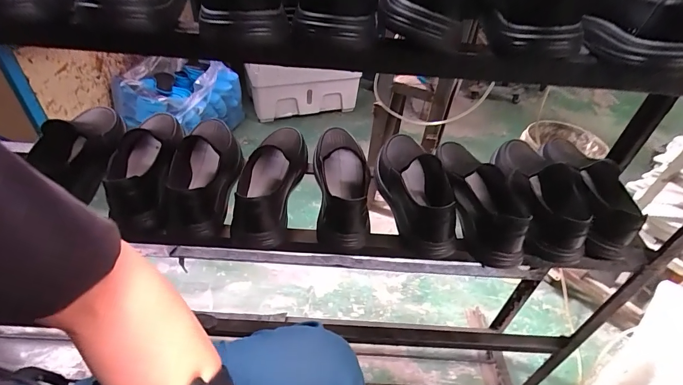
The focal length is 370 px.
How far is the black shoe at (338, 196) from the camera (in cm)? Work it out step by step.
Edge pixels: (341, 128), (341, 249)
Actual size across the view ≈ 20.7 cm
Apparent size = 249 - 128 = 121 px
Depth = focal length * actual size / apparent size = 370 * 20.7 / 121 = 63.3 cm
